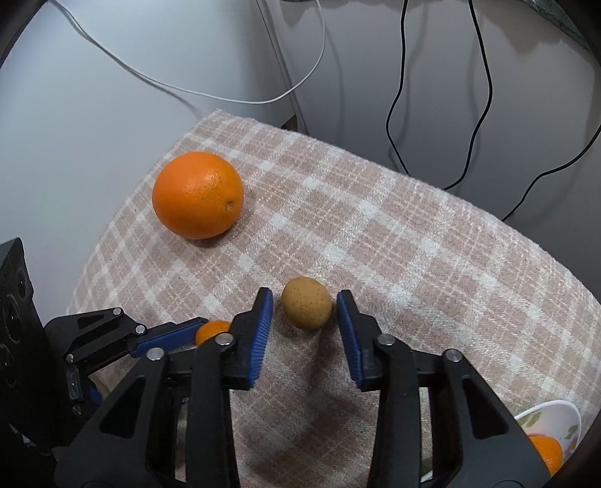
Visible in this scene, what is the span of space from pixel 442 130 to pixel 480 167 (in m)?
0.082

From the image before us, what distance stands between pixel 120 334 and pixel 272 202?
0.148 metres

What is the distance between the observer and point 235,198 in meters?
0.150

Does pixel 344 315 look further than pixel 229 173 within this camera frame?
No

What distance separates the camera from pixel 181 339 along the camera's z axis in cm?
12.6

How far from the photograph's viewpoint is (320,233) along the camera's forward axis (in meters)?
0.152

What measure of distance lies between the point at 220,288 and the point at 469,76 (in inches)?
13.34

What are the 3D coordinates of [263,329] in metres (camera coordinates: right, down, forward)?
(-0.017, 0.039, 0.092)

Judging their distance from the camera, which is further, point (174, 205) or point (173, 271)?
point (173, 271)

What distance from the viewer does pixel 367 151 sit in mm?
405

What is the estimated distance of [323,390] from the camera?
4.32 inches

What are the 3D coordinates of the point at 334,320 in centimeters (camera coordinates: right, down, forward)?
(1.8, 4.8, 12.7)

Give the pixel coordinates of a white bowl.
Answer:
(552,420)

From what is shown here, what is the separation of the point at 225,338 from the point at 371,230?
0.109 m

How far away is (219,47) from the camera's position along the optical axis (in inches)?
9.14

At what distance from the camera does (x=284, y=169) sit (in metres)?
0.186

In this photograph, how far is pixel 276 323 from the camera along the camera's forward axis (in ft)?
0.439

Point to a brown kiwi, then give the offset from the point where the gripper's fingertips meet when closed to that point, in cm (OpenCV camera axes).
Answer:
(306,308), offset (0.1, -0.2, -1.9)

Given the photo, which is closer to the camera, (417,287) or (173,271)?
(417,287)
